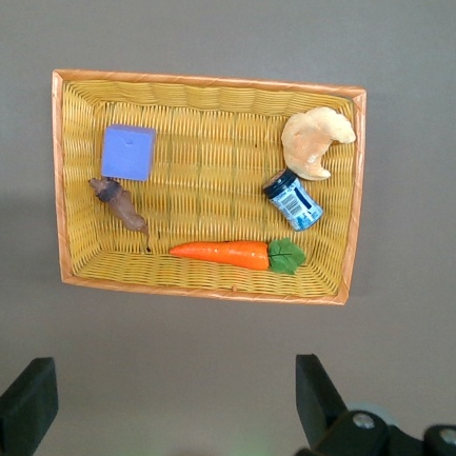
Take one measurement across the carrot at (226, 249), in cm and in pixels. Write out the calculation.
Physical span ≈ 17.8 cm
Edge pixels: (178, 245), (304, 257)
Span in pixels = √((304 - 178)² + (257 - 245)²) = 127 px
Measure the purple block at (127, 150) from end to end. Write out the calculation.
Physical span ≈ 6.7 cm
Edge pixels: (124, 178), (131, 126)
Span in pixels = √((131 - 124)² + (178 - 126)²) = 52 px
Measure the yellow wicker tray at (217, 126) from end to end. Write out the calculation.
Physical span ≈ 39.3 cm
Edge pixels: (55, 178), (361, 196)
Span in pixels = √((361 - 55)² + (196 - 178)²) = 307 px
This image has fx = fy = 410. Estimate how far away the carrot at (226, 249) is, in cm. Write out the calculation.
Distance = focal length × physical span / span in pixels = 410 × 17.8 / 127 = 57.5 cm
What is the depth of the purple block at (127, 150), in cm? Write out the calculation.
Distance = focal length × physical span / span in pixels = 410 × 6.7 / 52 = 52.8 cm
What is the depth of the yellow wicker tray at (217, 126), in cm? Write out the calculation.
Distance = focal length × physical span / span in pixels = 410 × 39.3 / 307 = 52.5 cm
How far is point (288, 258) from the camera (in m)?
0.567
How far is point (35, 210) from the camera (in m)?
0.602
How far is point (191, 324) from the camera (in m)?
0.621
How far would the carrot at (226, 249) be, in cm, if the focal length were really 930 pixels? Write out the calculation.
Distance = focal length × physical span / span in pixels = 930 × 17.8 / 127 = 130.3 cm
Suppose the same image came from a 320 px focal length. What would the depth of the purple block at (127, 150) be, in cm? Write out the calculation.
Distance = focal length × physical span / span in pixels = 320 × 6.7 / 52 = 41.2 cm
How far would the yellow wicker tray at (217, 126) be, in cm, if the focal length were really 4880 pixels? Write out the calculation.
Distance = focal length × physical span / span in pixels = 4880 × 39.3 / 307 = 624.7 cm
